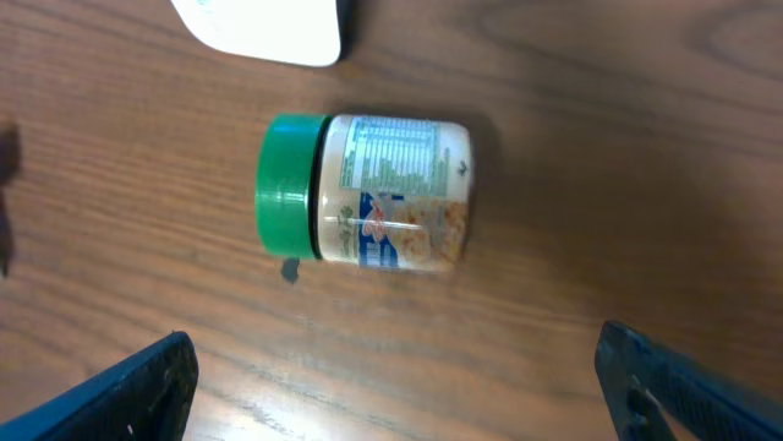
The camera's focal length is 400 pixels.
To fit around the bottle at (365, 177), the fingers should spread 0.08 meters.
